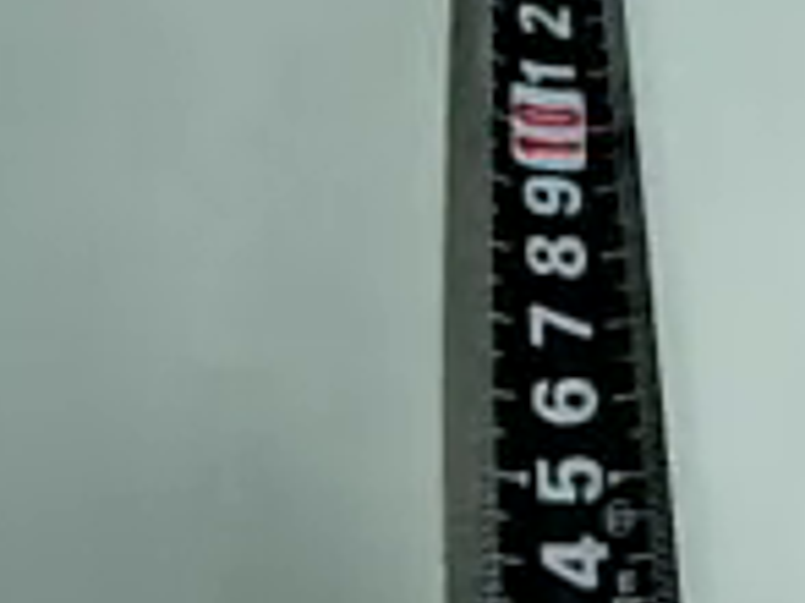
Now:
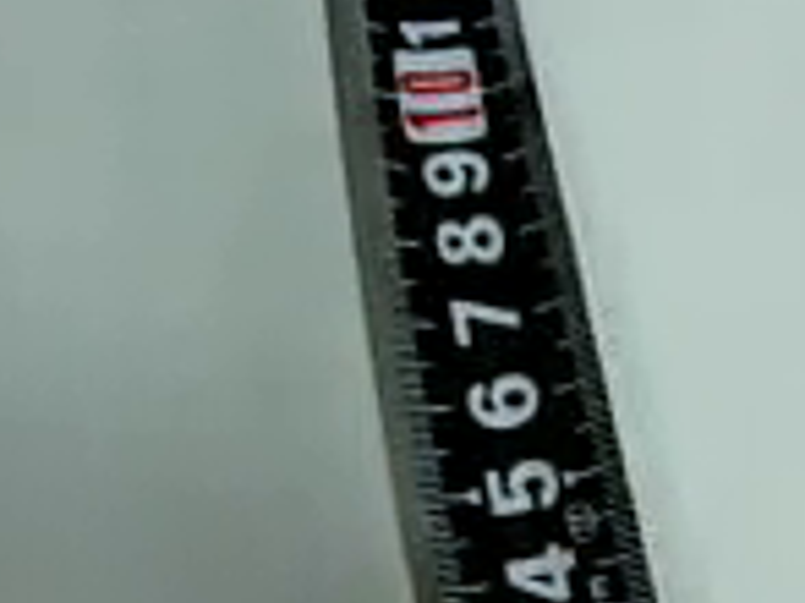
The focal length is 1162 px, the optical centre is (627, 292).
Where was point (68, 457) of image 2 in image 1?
[127, 395]
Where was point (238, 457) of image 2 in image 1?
[292, 423]
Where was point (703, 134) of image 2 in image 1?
[778, 207]
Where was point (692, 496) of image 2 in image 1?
[724, 521]
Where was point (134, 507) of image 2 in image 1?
[181, 451]
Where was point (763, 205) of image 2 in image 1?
out of view
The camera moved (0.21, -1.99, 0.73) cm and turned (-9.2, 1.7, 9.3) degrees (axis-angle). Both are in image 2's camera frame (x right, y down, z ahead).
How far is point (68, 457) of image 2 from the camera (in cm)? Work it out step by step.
Match in image 1: (127, 395)
Lens distortion: too large to triangulate
Depth by eye ≈ 13.9 cm
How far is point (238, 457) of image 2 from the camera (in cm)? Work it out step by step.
Match in image 1: (292, 423)
Lens distortion: too large to triangulate
Depth by eye ≈ 13.9 cm
